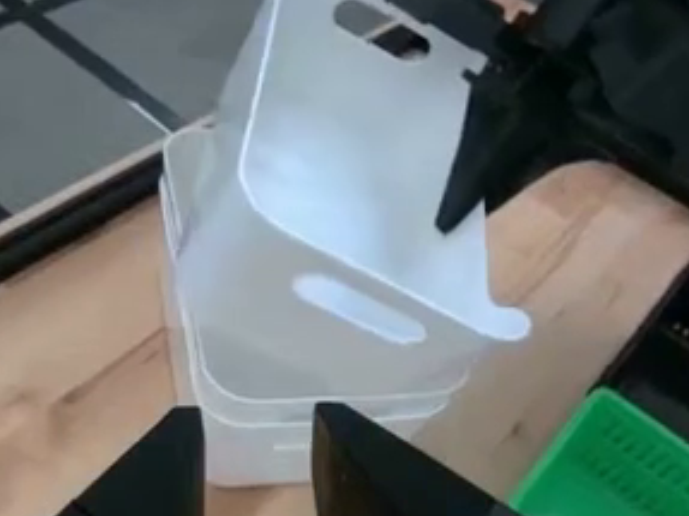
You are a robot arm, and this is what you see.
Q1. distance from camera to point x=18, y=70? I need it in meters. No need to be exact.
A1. Depth: 1.97 meters.

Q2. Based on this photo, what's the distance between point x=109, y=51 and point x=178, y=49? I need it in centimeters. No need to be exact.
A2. It's about 20 centimeters.

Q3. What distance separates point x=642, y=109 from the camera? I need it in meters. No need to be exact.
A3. Estimated at 0.35 meters.

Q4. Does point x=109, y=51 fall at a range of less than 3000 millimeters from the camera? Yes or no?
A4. yes

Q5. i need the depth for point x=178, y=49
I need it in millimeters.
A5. Maybe 2215 millimeters.

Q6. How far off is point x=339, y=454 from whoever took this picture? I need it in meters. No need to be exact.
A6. Roughly 0.09 meters from the viewpoint.

